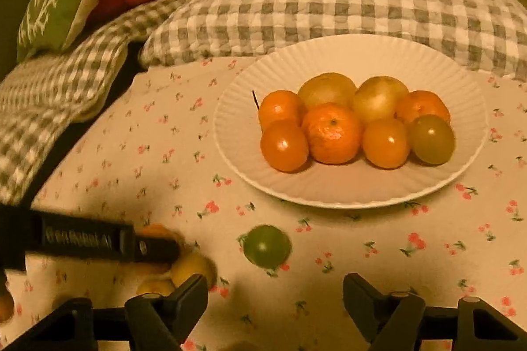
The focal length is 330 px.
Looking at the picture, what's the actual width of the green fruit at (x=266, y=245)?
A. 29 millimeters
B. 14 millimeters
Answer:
A
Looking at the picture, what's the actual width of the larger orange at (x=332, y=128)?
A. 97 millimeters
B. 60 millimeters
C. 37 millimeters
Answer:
C
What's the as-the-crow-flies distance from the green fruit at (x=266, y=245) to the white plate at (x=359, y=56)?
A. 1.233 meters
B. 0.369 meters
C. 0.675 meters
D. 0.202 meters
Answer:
D
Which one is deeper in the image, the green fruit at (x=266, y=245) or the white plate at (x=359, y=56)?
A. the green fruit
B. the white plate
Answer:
B
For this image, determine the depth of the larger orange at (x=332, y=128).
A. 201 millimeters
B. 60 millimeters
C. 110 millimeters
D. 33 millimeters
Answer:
A
